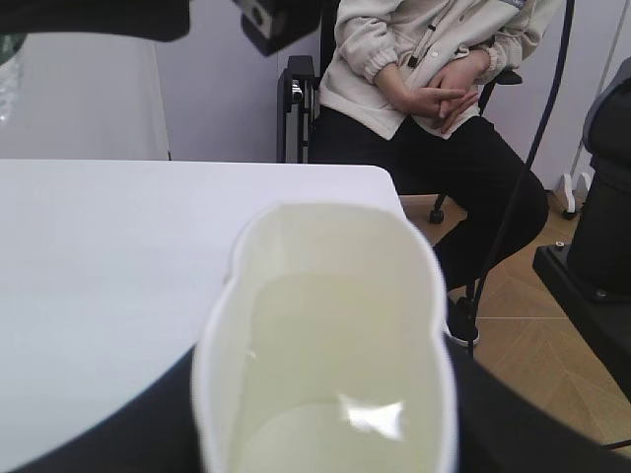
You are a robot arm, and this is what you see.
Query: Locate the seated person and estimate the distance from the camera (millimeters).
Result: (434, 89), 1183 mm
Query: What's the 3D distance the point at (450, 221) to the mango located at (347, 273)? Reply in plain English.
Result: There isn't a mango in this view.
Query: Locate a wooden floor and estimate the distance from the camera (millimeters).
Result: (532, 336), 1300 mm
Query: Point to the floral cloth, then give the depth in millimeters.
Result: I can't find the floral cloth in this picture.
